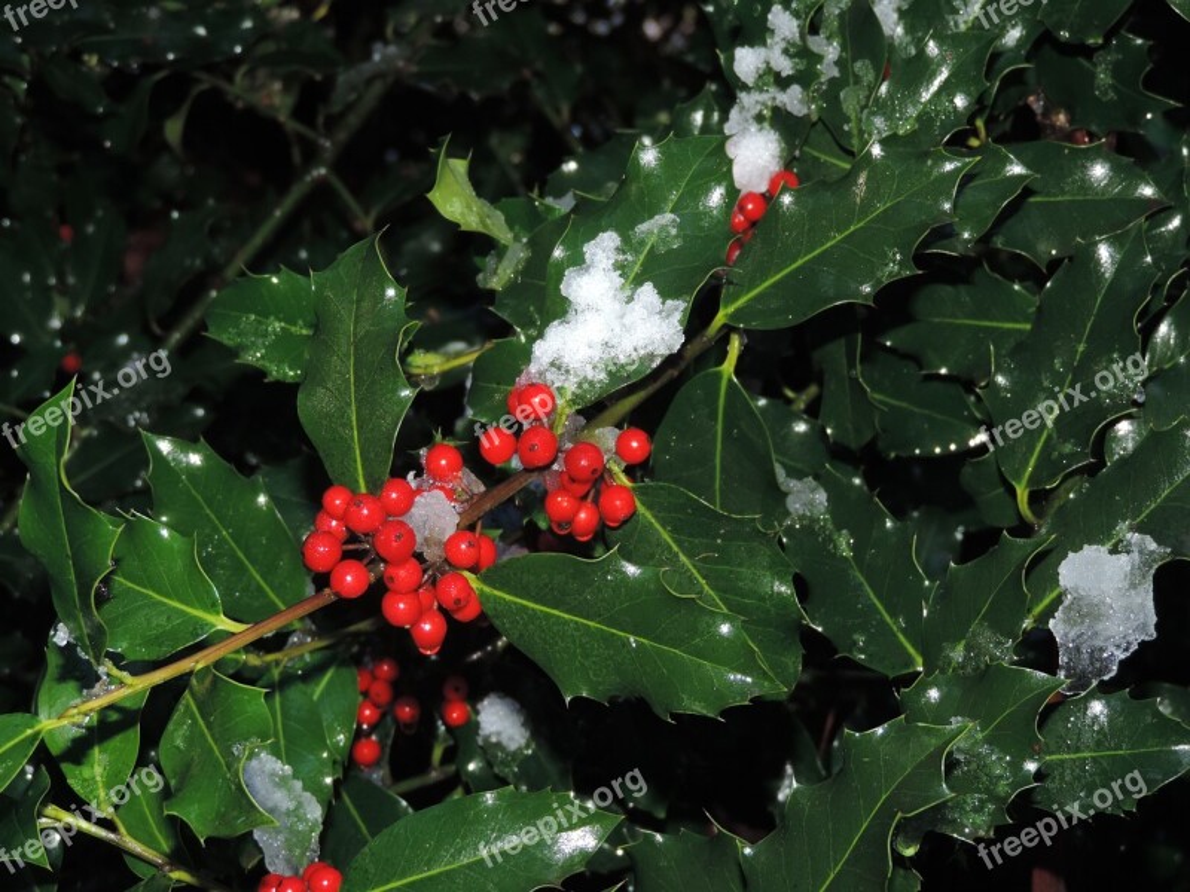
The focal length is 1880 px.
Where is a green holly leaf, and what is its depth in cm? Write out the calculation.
Pixel: (621, 632)
Edges: (475, 582), (778, 689)
Apparent span = √((778 - 475)² + (689 - 582)²) = 321 px
Physical span ≈ 6.4 cm
Depth = focal length × physical span / apparent span = 1880 × 6.4 / 321 = 37.5 cm
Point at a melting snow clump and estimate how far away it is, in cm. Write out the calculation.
Pixel: (604, 323)
Edges: (549, 382), (646, 283)
Apparent span = √((646 - 549)² + (382 - 283)²) = 139 px
Physical span ≈ 2.9 cm
Depth = focal length × physical span / apparent span = 1880 × 2.9 / 139 = 39.2 cm
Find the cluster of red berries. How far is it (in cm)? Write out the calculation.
Pixel: (399, 550)
Edges: (330, 486), (473, 619)
Apparent span = √((473 - 330)² + (619 - 486)²) = 195 px
Physical span ≈ 4.0 cm
Depth = focal length × physical span / apparent span = 1880 × 4.0 / 195 = 38.6 cm
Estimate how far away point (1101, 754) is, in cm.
39.6
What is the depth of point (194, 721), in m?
0.39
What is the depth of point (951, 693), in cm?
39.3
